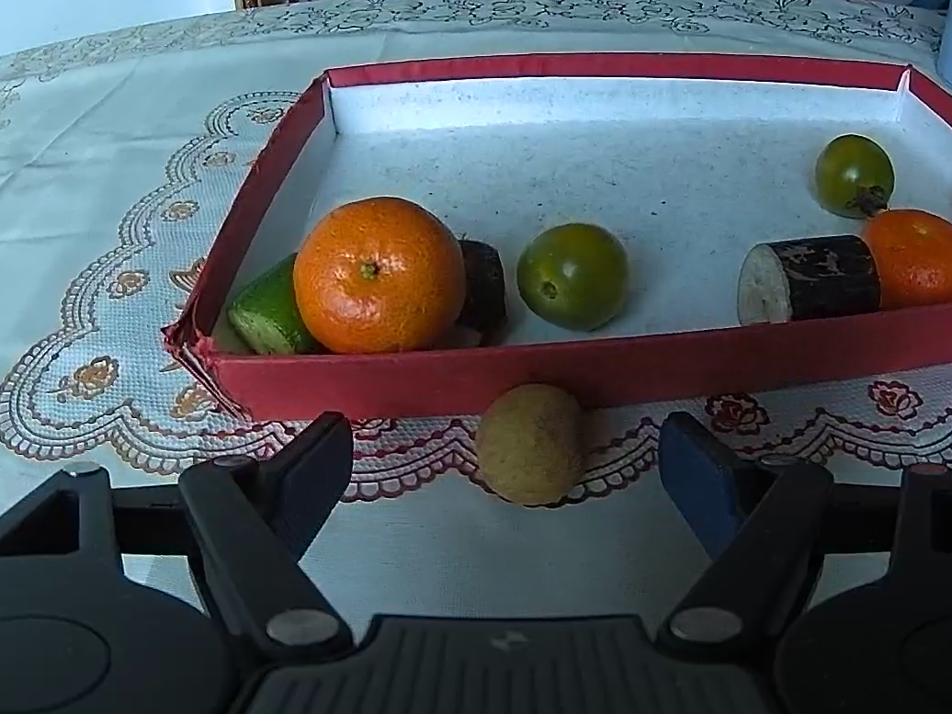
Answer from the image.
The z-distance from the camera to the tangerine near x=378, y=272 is 16.1 centimeters.
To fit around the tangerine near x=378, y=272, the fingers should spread 4.3 centimeters.
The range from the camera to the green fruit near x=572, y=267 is 19.8 centimeters.
